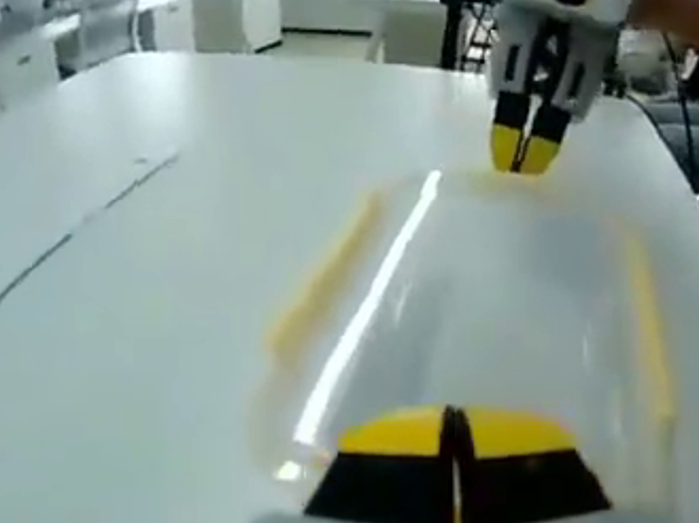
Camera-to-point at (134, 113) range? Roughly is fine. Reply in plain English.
About 597 millimetres.

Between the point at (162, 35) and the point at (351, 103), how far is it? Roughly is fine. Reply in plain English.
Looks like 2655 millimetres.

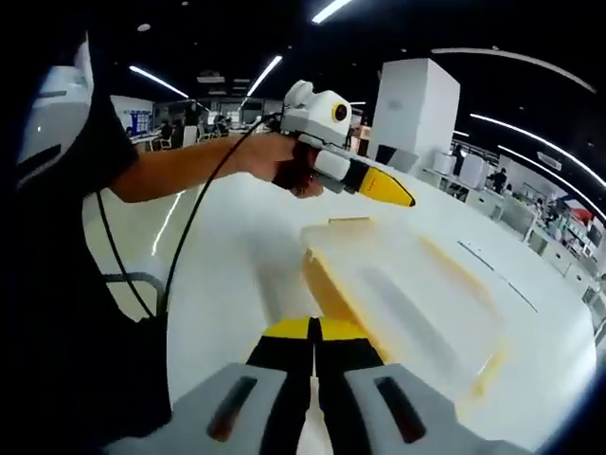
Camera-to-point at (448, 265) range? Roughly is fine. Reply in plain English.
About 177 millimetres.

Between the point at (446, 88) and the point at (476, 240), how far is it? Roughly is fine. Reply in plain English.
Looks like 3382 millimetres.

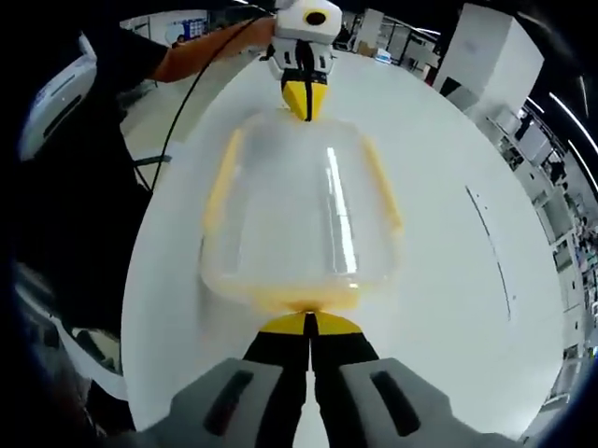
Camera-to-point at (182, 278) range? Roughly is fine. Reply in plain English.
About 172 millimetres.

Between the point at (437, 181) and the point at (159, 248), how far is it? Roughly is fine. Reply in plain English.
Looks like 453 millimetres.

